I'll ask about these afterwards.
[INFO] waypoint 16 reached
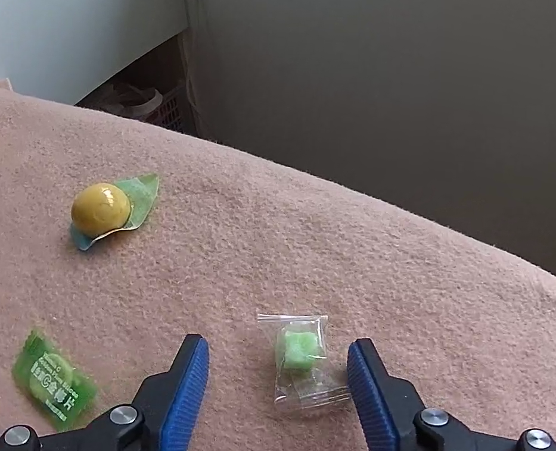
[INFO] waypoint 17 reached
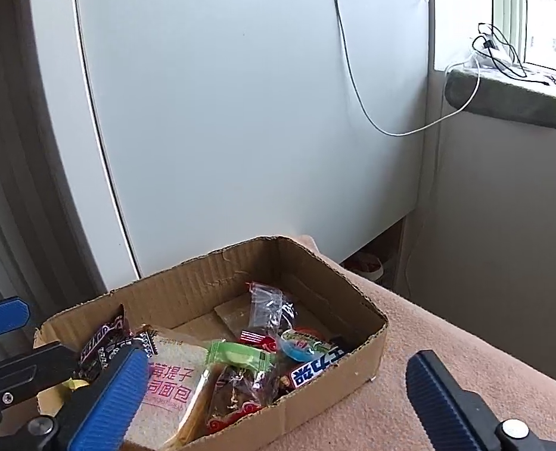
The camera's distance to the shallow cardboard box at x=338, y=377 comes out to 23.5 centimetres.
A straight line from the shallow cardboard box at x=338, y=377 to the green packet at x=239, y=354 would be 7.5 centimetres long.
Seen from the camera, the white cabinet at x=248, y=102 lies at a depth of 39.1 centimetres.
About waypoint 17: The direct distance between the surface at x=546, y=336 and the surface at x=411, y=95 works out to 58.2 centimetres.
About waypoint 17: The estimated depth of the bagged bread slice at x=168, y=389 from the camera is 23.3 centimetres.
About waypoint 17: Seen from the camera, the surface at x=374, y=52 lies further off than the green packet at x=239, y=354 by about 25.4 centimetres.
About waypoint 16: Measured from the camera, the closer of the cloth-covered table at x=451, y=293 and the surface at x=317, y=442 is the surface at x=317, y=442.
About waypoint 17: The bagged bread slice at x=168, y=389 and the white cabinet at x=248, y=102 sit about 30.0 centimetres from each other.
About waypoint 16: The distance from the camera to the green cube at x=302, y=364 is 11.7 centimetres.
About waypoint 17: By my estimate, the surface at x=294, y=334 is 30.0 centimetres from the camera.
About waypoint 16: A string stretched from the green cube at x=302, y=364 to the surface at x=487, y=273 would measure 9.3 centimetres.
